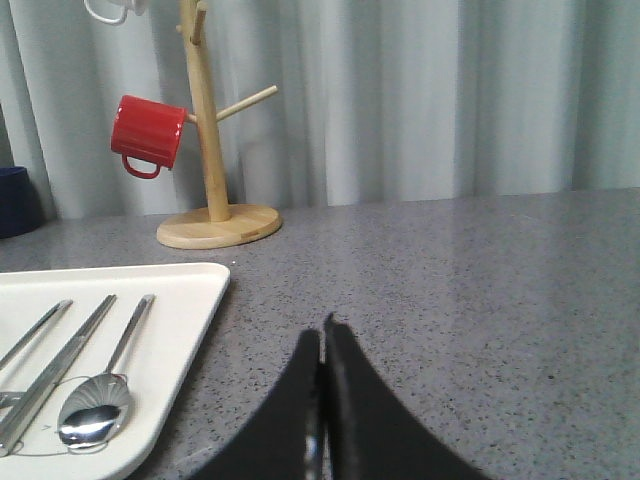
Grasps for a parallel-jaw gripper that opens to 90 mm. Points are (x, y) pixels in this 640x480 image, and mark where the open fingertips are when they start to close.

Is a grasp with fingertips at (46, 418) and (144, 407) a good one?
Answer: Yes

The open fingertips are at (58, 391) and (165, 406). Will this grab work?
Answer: No

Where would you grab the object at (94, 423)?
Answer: [[39, 421], [152, 399]]

